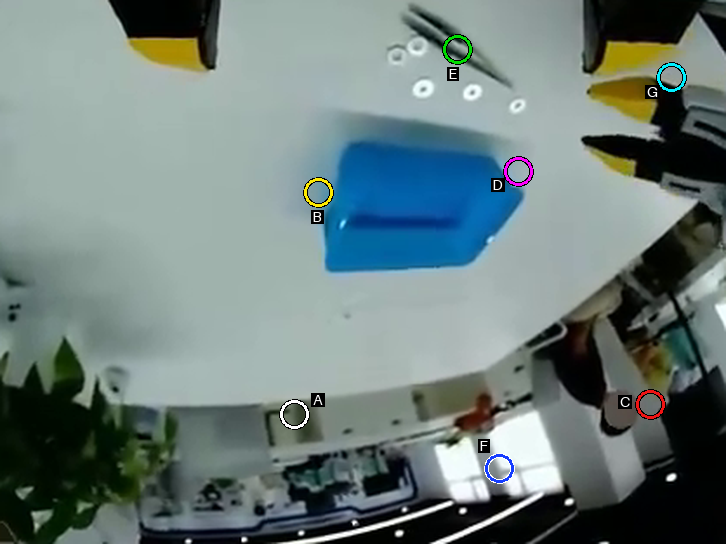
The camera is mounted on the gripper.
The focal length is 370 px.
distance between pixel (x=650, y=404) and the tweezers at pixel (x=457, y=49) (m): 4.94
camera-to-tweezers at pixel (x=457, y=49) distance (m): 0.22
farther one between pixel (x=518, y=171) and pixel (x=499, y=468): pixel (x=499, y=468)
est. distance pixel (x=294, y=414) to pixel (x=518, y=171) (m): 3.35
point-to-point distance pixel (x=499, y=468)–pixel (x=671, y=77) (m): 6.37
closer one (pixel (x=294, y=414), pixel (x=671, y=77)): pixel (x=671, y=77)
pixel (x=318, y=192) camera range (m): 0.33
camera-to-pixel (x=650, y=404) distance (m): 3.28
